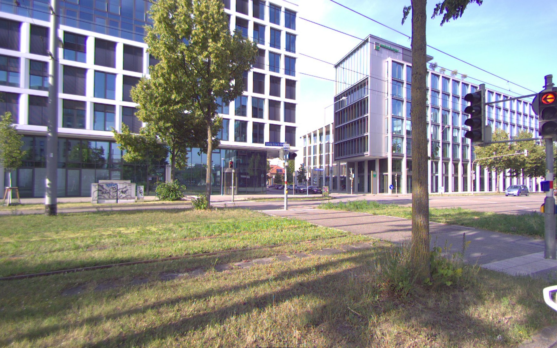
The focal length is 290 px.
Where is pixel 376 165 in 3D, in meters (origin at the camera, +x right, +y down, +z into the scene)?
(19.39, -2.08, 57.52)

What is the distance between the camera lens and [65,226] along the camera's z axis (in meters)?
8.47

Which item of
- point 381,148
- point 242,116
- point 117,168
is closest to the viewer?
point 117,168

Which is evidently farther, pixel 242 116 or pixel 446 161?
pixel 446 161

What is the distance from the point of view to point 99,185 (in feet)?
66.1

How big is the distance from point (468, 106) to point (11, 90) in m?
37.6

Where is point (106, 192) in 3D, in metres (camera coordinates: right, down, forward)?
(-12.41, 1.16, 20.36)

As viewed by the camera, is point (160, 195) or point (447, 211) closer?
point (447, 211)

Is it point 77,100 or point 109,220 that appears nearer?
point 109,220

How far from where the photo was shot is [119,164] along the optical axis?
33.9m

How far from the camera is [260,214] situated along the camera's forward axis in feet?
36.4

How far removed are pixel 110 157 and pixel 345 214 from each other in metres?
31.7

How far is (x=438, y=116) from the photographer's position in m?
61.5

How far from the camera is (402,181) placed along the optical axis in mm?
55579

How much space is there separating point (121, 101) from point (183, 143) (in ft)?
45.6

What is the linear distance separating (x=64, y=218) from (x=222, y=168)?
29.6 metres

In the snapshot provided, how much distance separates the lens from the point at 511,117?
7817 centimetres

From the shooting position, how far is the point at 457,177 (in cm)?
6500

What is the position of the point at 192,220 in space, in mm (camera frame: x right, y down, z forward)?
(-2965, 1427, 9571)

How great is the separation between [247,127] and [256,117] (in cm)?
200

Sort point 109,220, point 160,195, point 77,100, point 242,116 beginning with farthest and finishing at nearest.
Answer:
point 242,116 > point 77,100 > point 160,195 > point 109,220

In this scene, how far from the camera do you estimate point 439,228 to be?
8.14 meters

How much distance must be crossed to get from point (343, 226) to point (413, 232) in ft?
6.15
